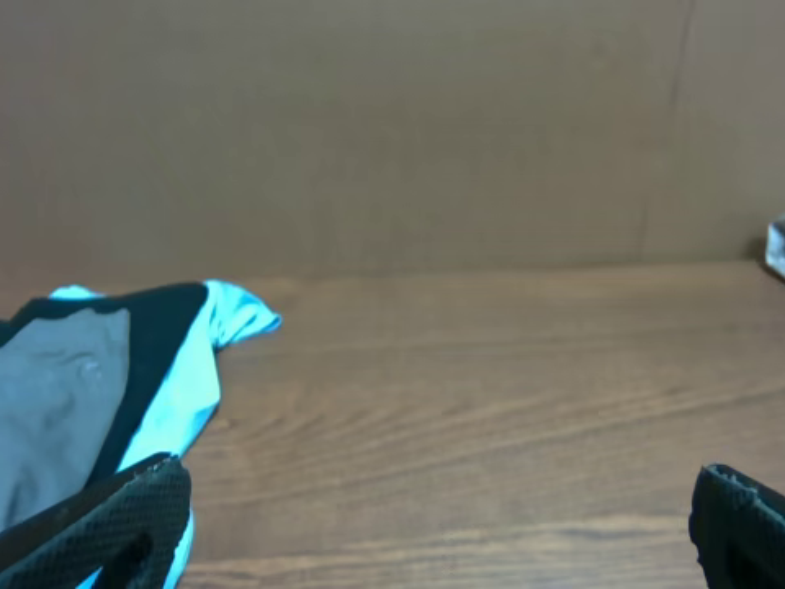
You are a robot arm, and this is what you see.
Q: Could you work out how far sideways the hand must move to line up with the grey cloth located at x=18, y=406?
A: left: 26.7 centimeters
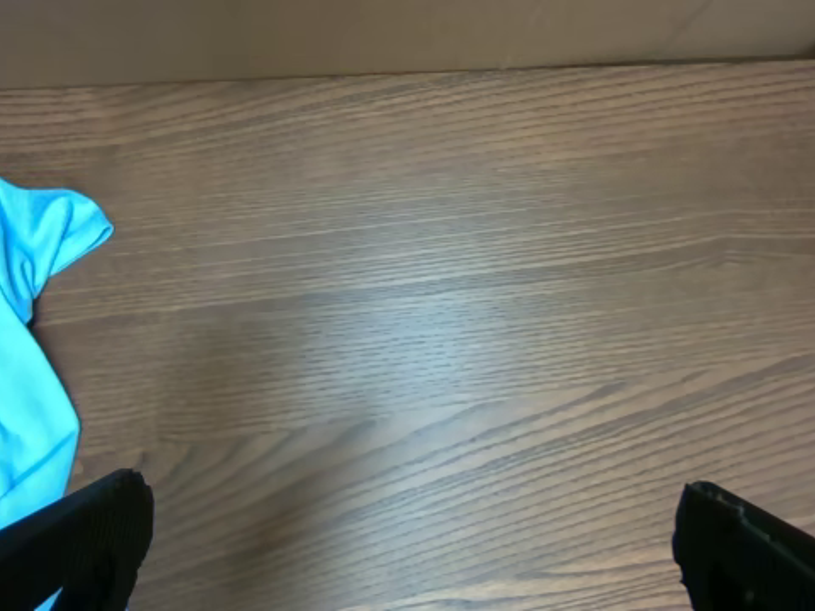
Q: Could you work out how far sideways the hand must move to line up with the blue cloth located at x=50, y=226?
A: left: 23.8 centimeters
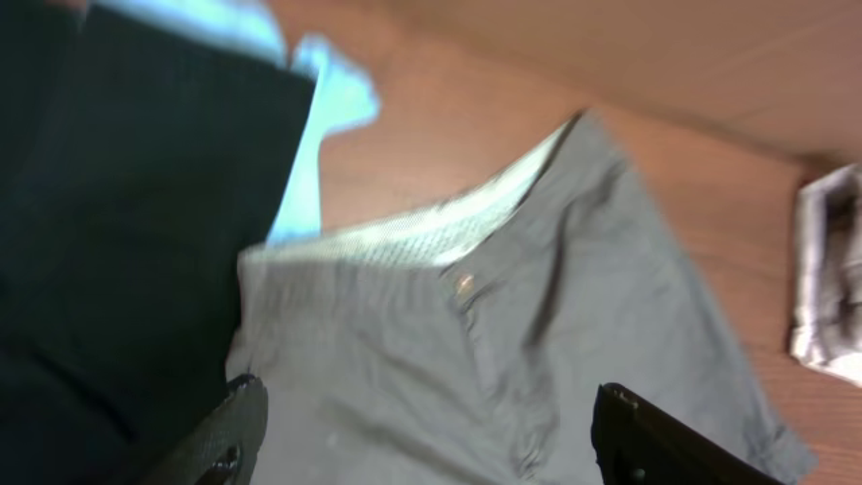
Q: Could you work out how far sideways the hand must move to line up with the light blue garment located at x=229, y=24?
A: left: 16.7 centimeters
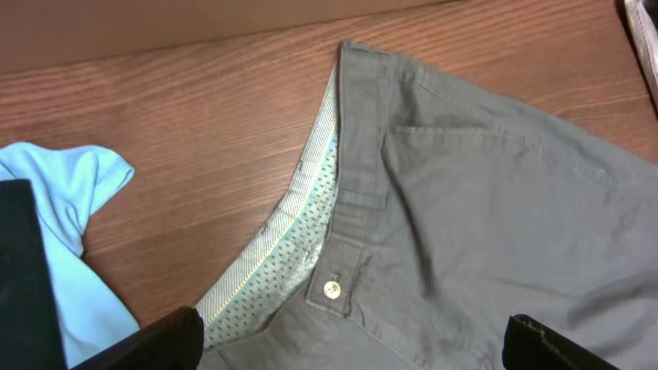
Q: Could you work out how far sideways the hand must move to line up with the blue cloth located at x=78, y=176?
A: left: 22.5 centimeters
